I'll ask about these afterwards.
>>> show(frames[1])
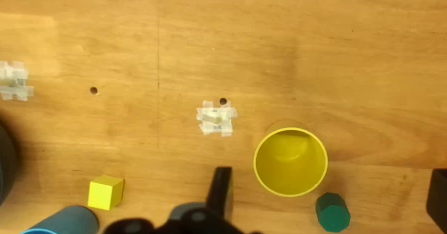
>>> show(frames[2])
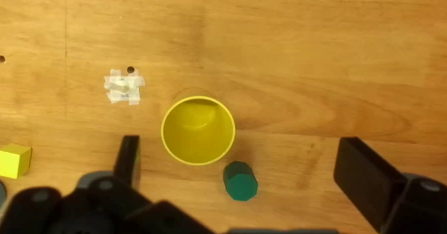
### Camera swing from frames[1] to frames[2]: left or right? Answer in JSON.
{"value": "right"}

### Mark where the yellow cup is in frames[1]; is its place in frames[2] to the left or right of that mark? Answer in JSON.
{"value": "left"}

